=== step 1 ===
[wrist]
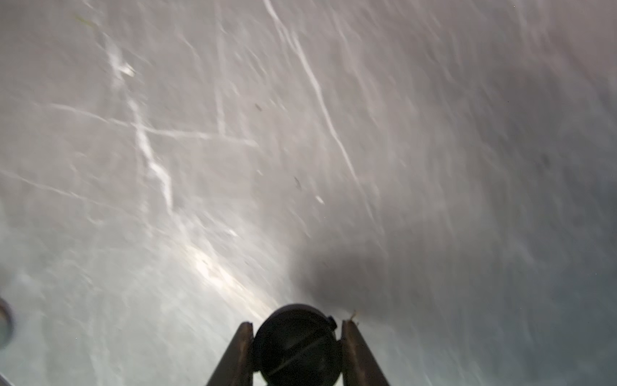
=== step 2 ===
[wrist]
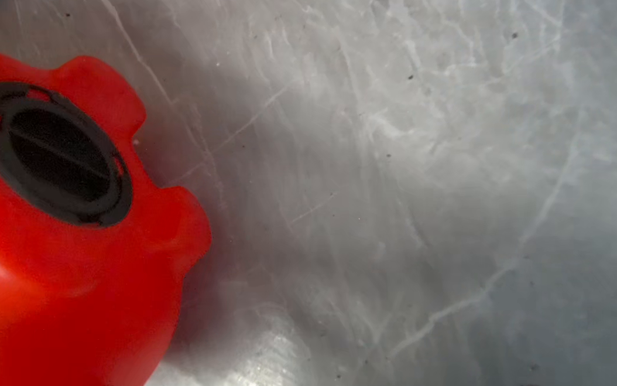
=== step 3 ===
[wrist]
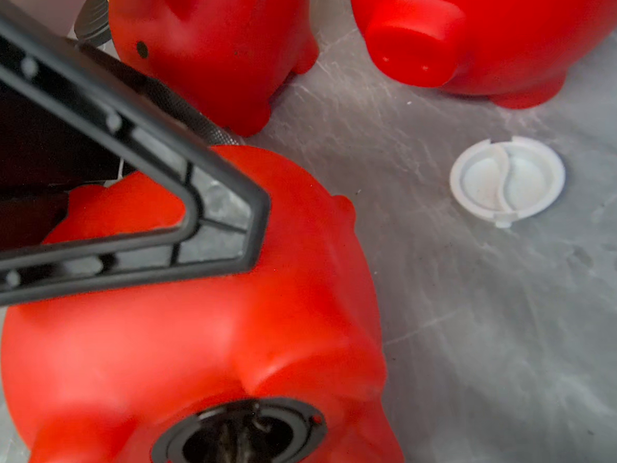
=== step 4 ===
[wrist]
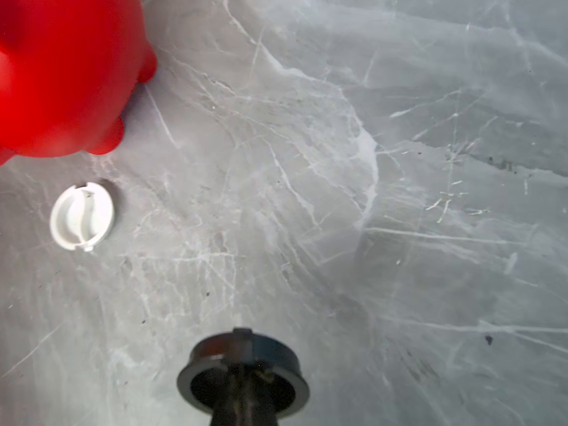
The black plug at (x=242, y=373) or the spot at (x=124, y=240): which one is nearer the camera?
The black plug at (x=242, y=373).

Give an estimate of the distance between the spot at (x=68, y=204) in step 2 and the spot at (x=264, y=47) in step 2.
91 mm.

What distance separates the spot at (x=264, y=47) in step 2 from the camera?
154 mm.

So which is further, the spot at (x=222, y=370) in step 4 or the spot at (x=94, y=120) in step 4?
The spot at (x=94, y=120) in step 4.

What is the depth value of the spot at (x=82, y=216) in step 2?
95 mm.

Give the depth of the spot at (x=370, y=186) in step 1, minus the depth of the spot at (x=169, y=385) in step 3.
64 mm.

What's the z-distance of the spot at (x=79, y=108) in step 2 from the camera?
115 mm.

